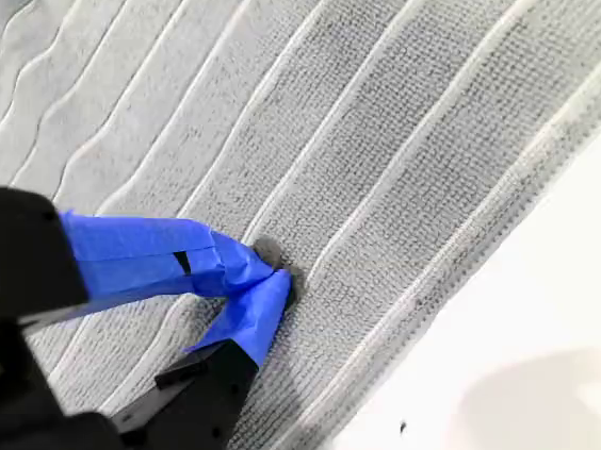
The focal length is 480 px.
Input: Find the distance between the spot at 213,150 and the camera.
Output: Roughly 146 millimetres
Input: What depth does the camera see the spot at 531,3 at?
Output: Roughly 110 millimetres
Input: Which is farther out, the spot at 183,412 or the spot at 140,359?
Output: The spot at 140,359
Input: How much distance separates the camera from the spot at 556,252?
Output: Roughly 104 millimetres
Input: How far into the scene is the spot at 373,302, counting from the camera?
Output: Roughly 119 millimetres
